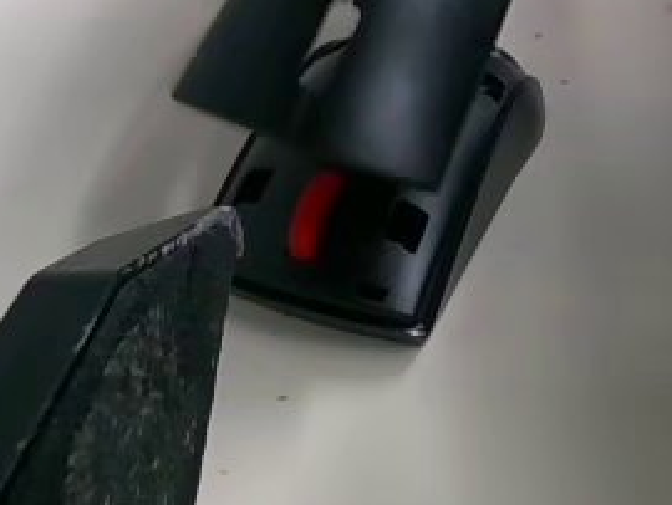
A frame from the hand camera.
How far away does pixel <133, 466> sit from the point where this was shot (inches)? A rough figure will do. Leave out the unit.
3
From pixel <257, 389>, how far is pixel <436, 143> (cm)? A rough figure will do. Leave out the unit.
6
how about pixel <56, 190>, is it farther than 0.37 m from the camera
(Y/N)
N
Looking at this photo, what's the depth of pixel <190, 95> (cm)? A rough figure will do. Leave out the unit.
20
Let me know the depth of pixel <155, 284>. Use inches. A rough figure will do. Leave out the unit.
3
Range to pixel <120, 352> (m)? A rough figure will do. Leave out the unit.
0.07
